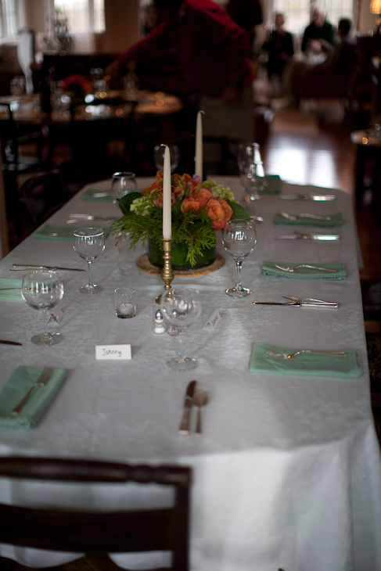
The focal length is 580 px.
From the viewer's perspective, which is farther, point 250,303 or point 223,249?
point 223,249

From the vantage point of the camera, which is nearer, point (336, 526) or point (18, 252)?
point (336, 526)

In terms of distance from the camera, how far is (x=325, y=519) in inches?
42.5

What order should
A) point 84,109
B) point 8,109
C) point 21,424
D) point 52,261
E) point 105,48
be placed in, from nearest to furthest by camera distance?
point 21,424, point 52,261, point 8,109, point 84,109, point 105,48

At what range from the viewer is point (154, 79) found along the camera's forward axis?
727cm

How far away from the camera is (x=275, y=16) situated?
40.1 feet

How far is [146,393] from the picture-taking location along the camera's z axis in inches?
46.7

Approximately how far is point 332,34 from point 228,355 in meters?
12.2

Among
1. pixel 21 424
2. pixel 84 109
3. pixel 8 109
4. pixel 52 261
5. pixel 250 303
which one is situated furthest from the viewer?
pixel 84 109

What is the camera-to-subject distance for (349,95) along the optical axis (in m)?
9.79

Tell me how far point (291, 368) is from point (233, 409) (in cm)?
19

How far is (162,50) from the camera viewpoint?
3848mm

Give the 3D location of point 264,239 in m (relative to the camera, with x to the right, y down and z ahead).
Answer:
(0.27, -0.17, 2.16)

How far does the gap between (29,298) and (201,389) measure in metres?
0.46

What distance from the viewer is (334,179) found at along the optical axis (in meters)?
5.96

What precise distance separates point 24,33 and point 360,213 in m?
6.40

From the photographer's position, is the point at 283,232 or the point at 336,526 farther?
the point at 283,232

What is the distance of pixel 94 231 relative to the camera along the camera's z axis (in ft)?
5.63

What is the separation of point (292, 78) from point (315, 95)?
4.76 ft

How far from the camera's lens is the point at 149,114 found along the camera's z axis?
4.70 m

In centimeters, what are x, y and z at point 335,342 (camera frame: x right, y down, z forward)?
(35, 14, 140)

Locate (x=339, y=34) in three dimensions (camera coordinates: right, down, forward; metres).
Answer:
(2.72, -4.57, 10.62)

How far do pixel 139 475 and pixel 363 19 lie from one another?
46.6ft
